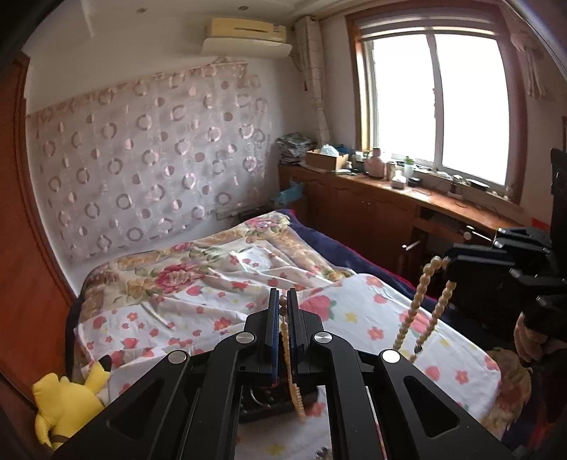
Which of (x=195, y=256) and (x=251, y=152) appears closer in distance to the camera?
(x=195, y=256)

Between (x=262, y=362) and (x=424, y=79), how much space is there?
2050mm

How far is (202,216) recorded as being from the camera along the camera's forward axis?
2.01 m

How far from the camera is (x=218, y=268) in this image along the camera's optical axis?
1.05 metres

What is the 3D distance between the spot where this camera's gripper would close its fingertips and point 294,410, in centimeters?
26.6

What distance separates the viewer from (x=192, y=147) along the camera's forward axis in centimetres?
168.6

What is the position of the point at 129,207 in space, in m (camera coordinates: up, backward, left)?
(0.292, -1.546, 1.348)

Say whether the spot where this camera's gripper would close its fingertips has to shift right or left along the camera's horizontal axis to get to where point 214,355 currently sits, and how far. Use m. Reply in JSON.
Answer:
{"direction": "left", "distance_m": 0.025}

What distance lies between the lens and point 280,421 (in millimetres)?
247

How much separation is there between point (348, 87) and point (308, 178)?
100.2 cm

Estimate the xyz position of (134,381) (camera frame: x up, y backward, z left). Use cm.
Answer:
(-27.3, -28.1, 28.9)

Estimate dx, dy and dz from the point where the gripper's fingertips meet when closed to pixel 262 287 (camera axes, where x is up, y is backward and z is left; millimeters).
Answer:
(-159, -754, 86)

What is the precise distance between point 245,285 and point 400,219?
3.532ft

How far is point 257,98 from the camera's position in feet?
5.90

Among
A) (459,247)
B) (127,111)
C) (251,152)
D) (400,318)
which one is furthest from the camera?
(251,152)

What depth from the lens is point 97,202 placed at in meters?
1.35

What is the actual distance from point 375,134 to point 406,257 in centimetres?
135.6

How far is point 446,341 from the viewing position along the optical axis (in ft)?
1.06

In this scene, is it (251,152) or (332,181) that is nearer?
(332,181)

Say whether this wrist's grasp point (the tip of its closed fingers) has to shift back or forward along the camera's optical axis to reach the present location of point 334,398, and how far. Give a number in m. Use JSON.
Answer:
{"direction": "back", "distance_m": 0.075}

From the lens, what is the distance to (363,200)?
4.994ft

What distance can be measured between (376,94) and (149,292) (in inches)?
89.98

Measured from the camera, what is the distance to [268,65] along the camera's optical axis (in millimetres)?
1703

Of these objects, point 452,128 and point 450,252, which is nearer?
point 450,252

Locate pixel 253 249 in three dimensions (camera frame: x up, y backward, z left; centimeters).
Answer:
(-4.7, -120.7, 16.7)

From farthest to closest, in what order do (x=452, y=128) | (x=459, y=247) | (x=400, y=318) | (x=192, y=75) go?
1. (x=192, y=75)
2. (x=452, y=128)
3. (x=400, y=318)
4. (x=459, y=247)

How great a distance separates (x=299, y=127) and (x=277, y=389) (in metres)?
2.44
